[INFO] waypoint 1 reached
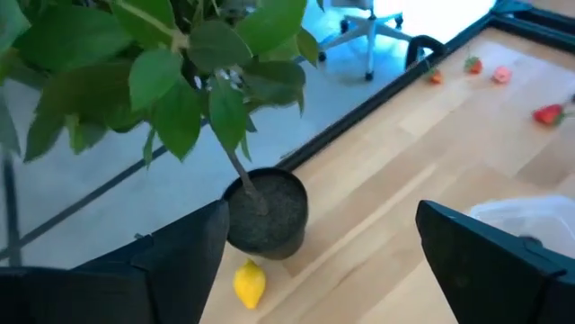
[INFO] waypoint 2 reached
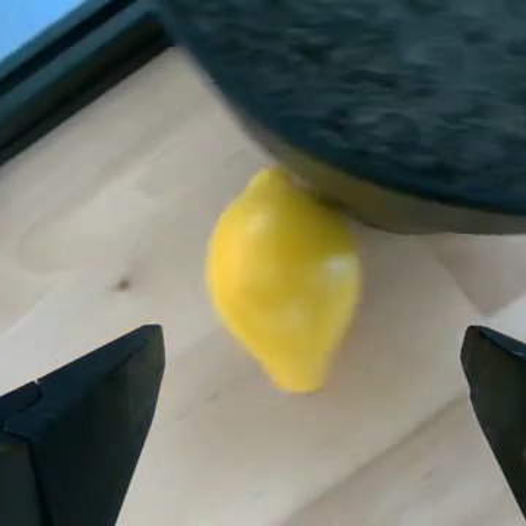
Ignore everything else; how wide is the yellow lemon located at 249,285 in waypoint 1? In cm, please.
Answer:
4.8 cm
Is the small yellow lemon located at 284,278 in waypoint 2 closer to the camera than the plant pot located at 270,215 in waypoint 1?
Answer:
yes
